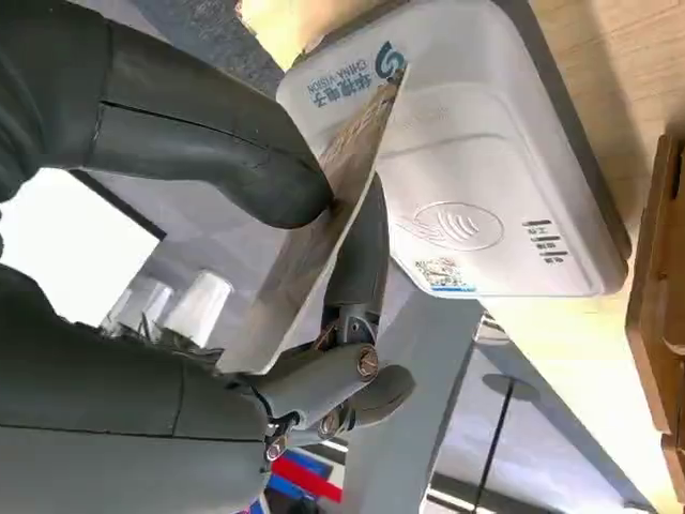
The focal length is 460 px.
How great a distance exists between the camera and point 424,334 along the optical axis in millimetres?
1353

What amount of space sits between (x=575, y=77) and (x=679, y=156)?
1.54 inches

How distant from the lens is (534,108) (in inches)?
4.93

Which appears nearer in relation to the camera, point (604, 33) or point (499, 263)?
point (604, 33)

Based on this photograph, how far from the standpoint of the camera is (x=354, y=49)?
0.452 feet

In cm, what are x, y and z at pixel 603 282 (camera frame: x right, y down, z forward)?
(9.0, 0.9, 16.5)

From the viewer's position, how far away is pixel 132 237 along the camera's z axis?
2819 millimetres

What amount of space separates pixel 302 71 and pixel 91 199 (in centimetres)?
291.8

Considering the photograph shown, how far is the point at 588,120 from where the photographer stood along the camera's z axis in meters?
0.146

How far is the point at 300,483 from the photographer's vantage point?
4.208 ft

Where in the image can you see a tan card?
(320, 241)

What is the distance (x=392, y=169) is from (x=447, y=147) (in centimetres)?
2.4

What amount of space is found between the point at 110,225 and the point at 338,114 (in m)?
2.942

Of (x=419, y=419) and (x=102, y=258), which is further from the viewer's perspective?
(x=102, y=258)

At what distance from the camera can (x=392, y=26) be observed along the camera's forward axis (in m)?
0.128

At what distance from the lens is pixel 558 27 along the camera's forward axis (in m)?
0.127

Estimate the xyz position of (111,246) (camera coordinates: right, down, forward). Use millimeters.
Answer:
(-1420, -63, 2771)

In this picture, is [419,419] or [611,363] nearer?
[611,363]

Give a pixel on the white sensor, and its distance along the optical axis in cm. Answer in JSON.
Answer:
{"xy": [485, 162], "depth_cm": 13.9}
